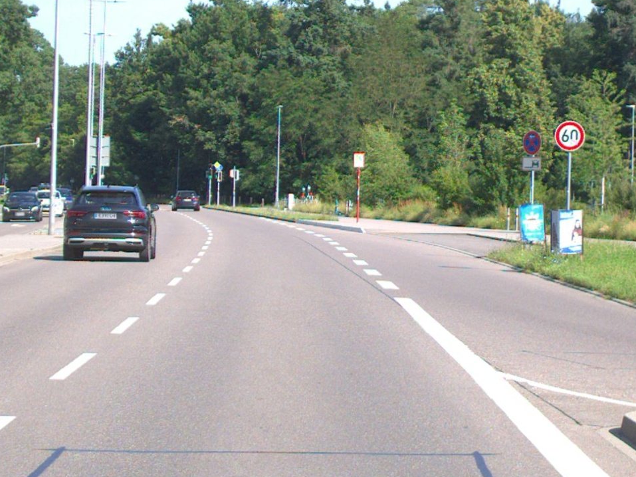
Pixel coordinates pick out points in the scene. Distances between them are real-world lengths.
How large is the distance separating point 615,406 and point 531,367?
11.3 ft

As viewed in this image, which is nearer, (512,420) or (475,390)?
(512,420)

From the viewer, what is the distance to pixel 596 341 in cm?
2433

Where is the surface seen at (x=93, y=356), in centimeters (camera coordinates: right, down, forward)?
(-199, 104, 2024)

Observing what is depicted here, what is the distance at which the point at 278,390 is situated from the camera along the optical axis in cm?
1726

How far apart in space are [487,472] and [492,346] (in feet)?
33.3

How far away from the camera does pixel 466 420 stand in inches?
601

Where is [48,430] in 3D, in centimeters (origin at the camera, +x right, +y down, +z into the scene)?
(-169, 120, 1432)

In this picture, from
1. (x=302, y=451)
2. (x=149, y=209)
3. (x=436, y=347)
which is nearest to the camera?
(x=302, y=451)

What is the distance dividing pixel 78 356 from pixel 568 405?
547cm

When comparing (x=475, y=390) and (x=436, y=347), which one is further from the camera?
(x=436, y=347)

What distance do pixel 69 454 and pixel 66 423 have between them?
1.49 m

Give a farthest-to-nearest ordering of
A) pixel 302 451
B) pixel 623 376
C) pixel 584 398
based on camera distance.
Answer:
pixel 623 376 → pixel 584 398 → pixel 302 451

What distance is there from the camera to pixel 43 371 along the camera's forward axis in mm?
18712

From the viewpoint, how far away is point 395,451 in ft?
44.1

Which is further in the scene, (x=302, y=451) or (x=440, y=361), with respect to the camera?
(x=440, y=361)

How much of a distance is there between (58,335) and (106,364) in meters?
3.73

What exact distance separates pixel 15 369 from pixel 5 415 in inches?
136

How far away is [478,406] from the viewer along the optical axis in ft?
53.5

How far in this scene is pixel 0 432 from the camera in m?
14.2

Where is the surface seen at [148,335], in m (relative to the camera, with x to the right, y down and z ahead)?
(-1.72, 0.99, 23.19)

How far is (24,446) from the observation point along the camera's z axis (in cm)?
1361

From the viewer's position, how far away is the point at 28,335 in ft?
75.9
